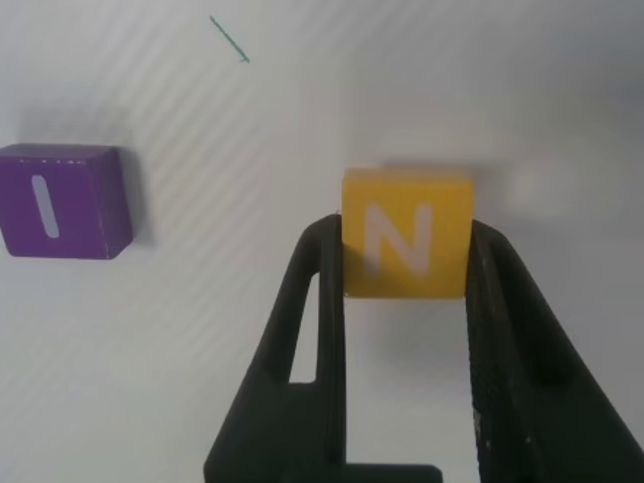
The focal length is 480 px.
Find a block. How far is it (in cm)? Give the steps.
Position in the image: (54, 184)
Endpoints: (56, 145), (56, 257)
Span in the image = 257 − 145 = 112 px
Physical span ≈ 3.0 cm
Distance = focal length × physical span / span in the image = 480 × 3.0 / 112 = 12.9 cm
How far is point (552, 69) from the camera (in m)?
0.121
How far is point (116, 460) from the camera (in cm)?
18.2
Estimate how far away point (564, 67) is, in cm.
12.1
